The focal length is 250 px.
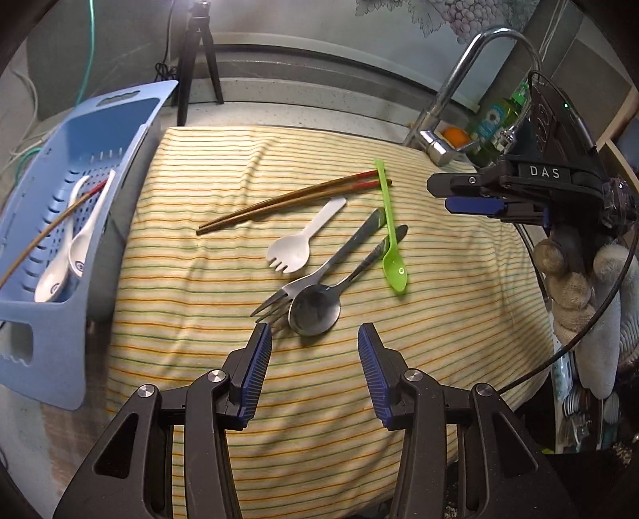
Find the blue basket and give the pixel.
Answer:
(52, 351)

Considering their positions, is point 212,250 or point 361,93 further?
point 361,93

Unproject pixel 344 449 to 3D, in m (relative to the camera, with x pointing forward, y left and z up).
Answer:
(0.133, -0.020, -0.126)

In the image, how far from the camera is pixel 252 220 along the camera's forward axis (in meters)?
0.205

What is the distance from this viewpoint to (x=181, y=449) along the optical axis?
106 millimetres

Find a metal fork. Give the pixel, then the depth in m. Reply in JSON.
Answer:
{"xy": [320, 271], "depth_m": 0.196}

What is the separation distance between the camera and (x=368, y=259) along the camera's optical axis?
21.1cm

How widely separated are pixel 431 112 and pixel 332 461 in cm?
46.0

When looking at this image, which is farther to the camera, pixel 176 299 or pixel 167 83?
pixel 167 83

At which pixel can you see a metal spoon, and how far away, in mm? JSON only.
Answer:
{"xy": [320, 311], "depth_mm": 179}

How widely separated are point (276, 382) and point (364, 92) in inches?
20.10

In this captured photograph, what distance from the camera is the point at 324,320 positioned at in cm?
17.6

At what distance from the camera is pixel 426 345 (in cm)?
18.6

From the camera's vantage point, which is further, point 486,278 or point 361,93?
point 361,93

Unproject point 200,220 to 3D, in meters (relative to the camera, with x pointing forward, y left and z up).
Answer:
(0.192, 0.099, 0.038)

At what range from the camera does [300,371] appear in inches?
6.06

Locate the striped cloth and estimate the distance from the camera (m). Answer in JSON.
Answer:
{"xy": [208, 319], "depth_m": 0.156}

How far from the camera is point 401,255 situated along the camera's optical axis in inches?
8.95

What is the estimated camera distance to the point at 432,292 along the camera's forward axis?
0.702 feet

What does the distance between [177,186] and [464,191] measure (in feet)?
0.814

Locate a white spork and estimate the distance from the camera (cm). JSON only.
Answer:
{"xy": [298, 247], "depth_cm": 20.1}

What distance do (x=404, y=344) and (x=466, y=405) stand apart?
12.8 cm
